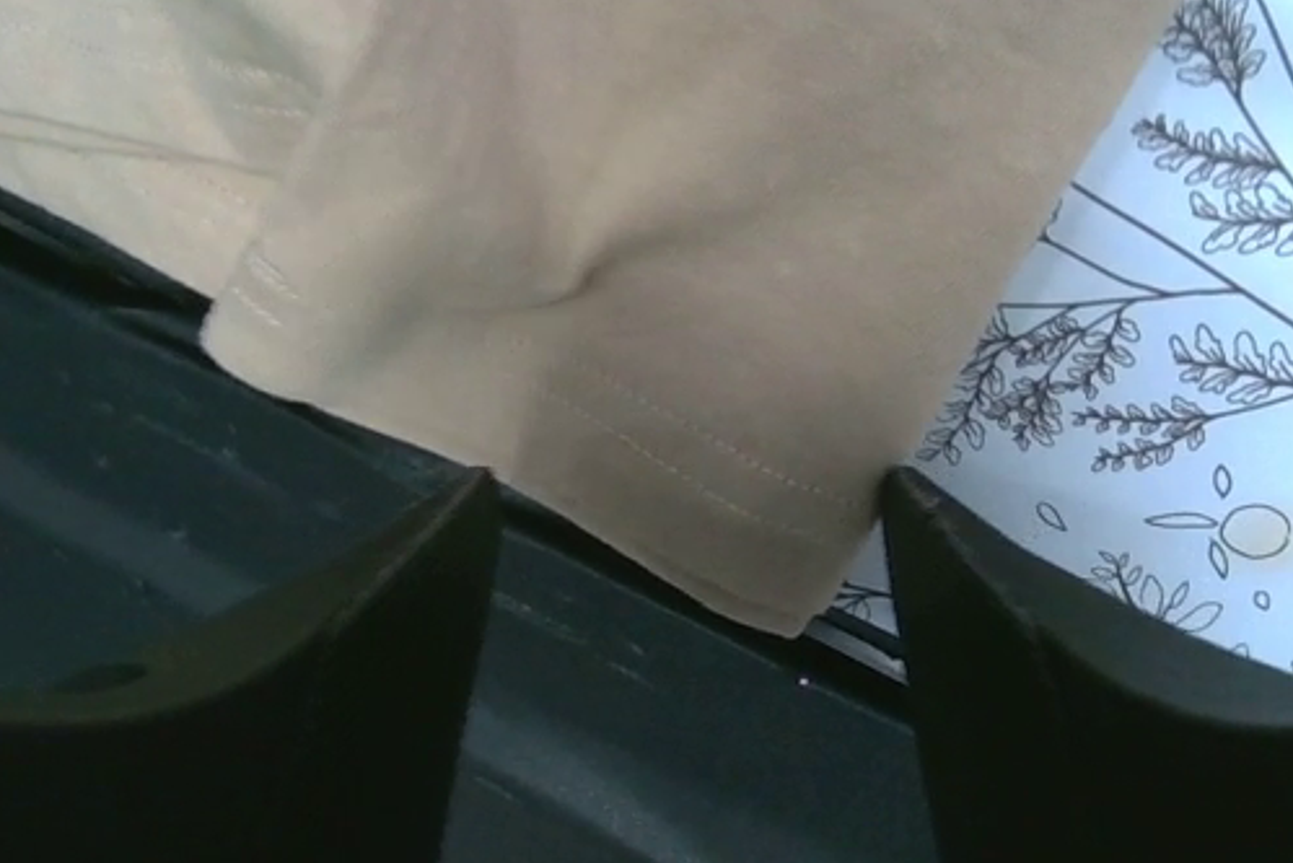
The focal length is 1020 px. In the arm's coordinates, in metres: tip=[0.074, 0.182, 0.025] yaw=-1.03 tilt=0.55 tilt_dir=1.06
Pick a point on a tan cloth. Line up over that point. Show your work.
Tan cloth: pixel (602, 104)
Spot straight below the gripper: (700, 473)
Offset right in the picture ~ -0.014 m
Offset up in the picture ~ 0.055 m
Picture right, in the arm's axes = (cos(yaw), sin(yaw)) = (cos(-1.03), sin(-1.03)) = (0.515, -0.857)
Picture up, in the arm's axes = (-sin(yaw), cos(yaw)) = (0.857, 0.515)
Move = offset right * picture right + offset up * picture up = -0.014 * (0.515, -0.857) + 0.055 * (0.857, 0.515) = (0.040, 0.040) m
Target = tip + move = (0.074, 0.182) + (0.040, 0.040) = (0.114, 0.222) m
Distance to move = sqrt(0.040**2 + 0.040**2) = 0.057 m
Lined up before moving (within 0.02 m)? 0.057 >= 0.02, so no
